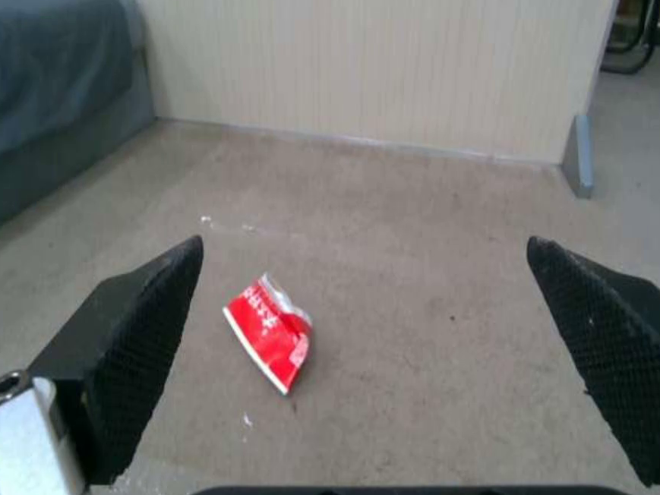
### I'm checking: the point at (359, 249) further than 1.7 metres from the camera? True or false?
False

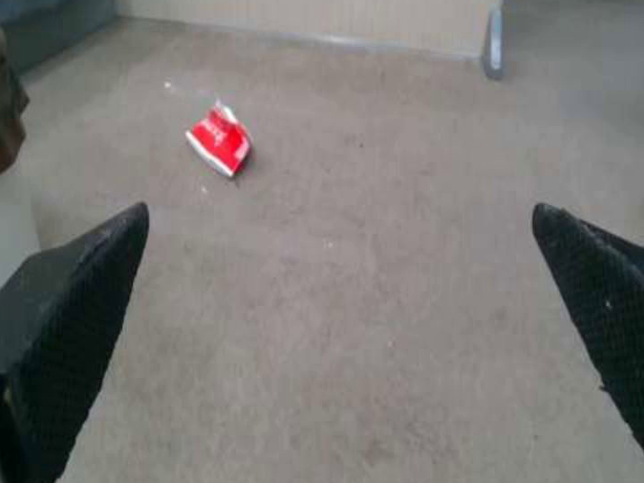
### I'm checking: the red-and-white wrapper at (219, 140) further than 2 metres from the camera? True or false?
False

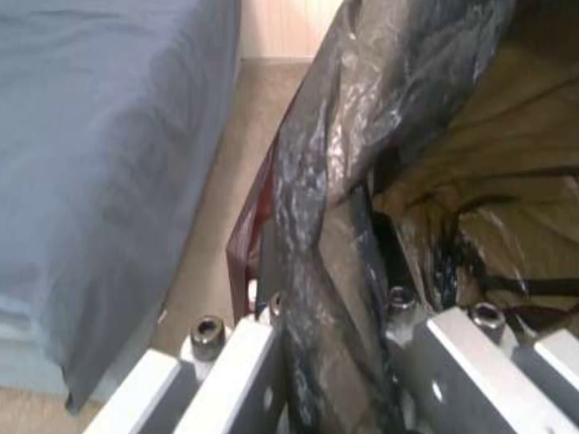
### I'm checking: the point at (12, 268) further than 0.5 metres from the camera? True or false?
False

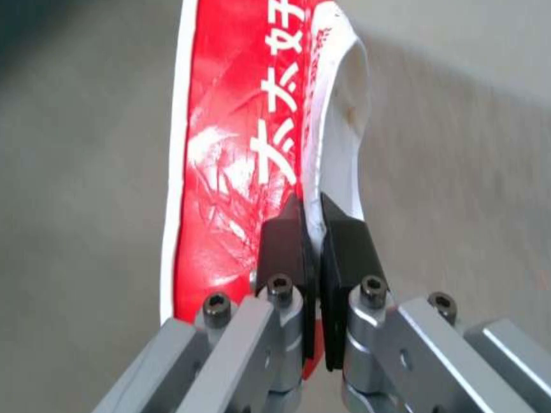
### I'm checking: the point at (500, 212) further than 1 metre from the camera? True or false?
False

